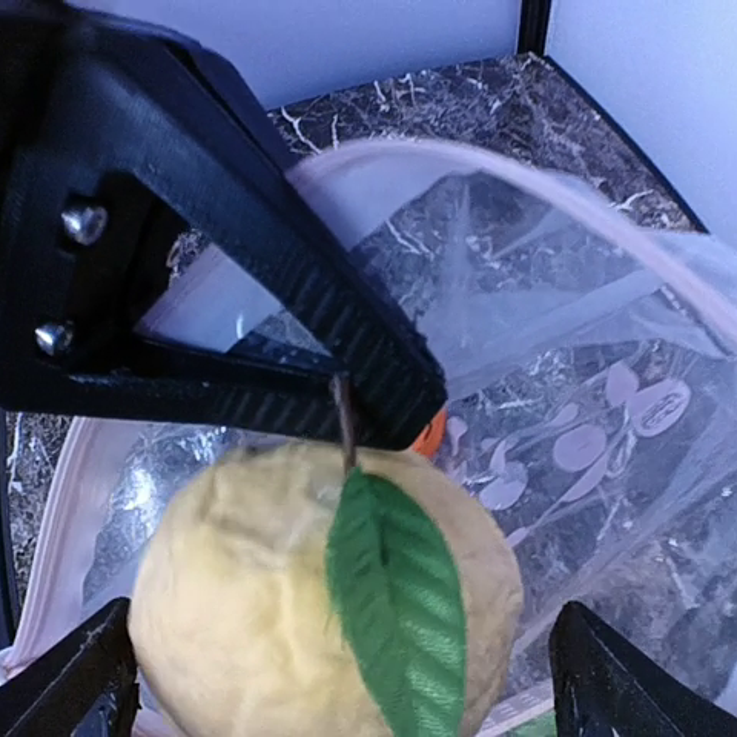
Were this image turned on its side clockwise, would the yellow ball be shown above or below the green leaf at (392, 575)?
above

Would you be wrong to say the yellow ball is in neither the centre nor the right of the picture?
no

